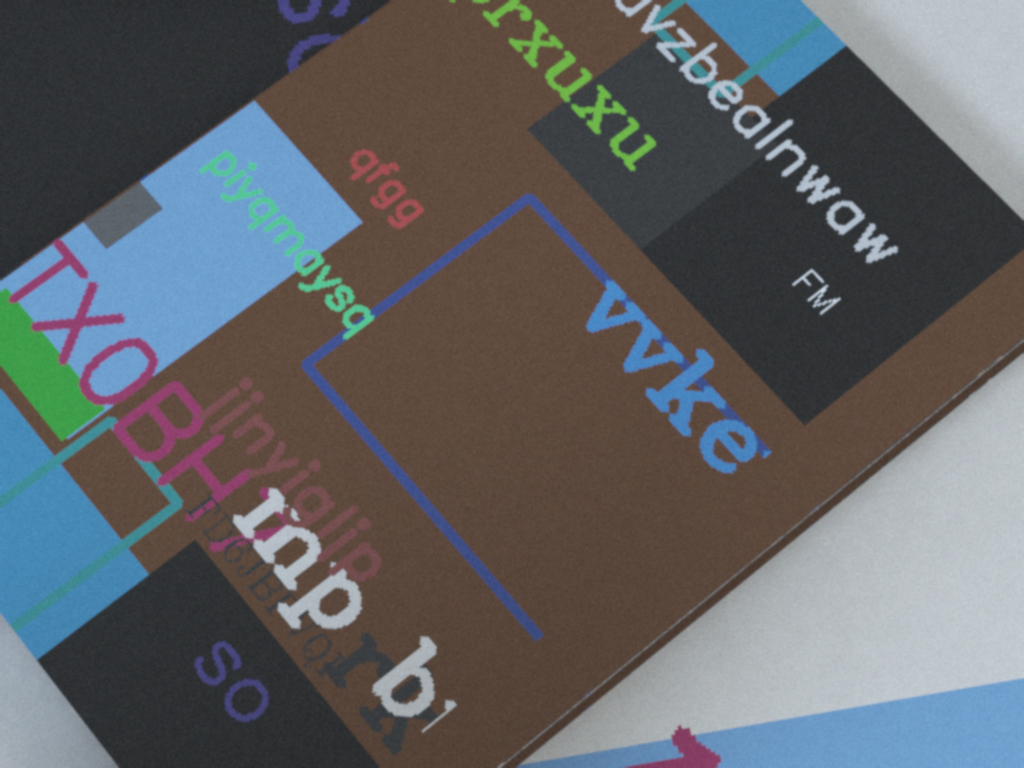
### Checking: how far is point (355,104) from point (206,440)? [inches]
approximately 2.8 in

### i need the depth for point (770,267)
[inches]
approximately 16.8 in

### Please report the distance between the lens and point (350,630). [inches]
approximately 15.9 in

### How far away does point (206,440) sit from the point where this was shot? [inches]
approximately 16.4 in

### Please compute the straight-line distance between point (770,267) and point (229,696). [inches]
approximately 4.9 in

